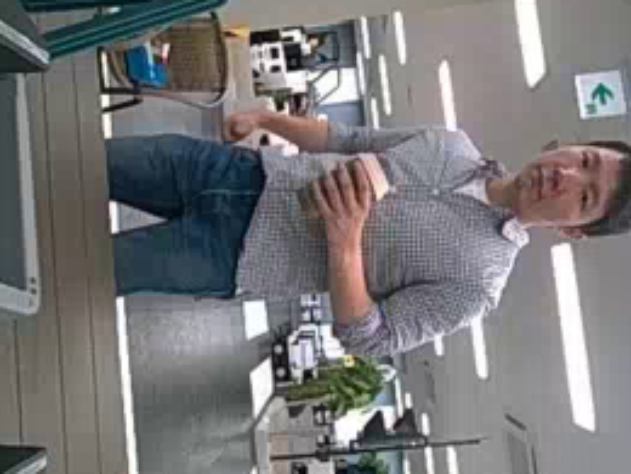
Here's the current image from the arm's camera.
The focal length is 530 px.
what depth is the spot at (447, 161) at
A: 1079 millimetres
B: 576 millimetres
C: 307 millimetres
A: 1079 millimetres

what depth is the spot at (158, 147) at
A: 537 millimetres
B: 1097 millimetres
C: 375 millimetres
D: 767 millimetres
B: 1097 millimetres

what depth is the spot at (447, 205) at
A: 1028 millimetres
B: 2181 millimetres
A: 1028 millimetres

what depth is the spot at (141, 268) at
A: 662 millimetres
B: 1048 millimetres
B: 1048 millimetres

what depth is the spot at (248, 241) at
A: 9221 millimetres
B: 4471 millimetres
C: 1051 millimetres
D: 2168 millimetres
C: 1051 millimetres

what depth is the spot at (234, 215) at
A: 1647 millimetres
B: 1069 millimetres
B: 1069 millimetres

